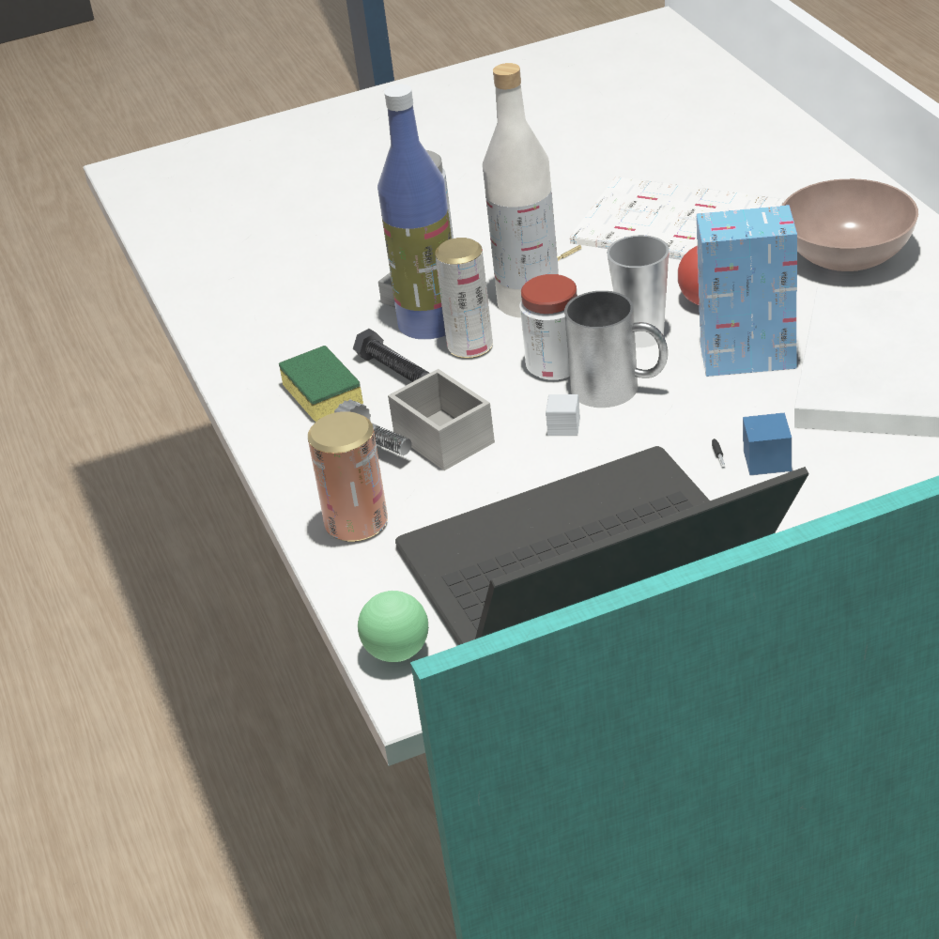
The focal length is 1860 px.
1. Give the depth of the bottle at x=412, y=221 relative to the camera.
Roughly 2.08 meters.
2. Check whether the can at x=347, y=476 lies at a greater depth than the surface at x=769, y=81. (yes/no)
No.
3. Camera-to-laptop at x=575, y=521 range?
Roughly 1.87 meters.
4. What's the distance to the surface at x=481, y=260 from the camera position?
Roughly 2.07 meters.
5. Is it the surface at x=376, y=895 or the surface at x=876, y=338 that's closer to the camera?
The surface at x=876, y=338.
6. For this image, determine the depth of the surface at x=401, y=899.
Roughly 2.40 meters.
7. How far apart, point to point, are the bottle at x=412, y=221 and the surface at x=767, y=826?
Roughly 0.82 meters.
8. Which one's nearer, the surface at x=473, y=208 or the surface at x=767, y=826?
The surface at x=767, y=826.
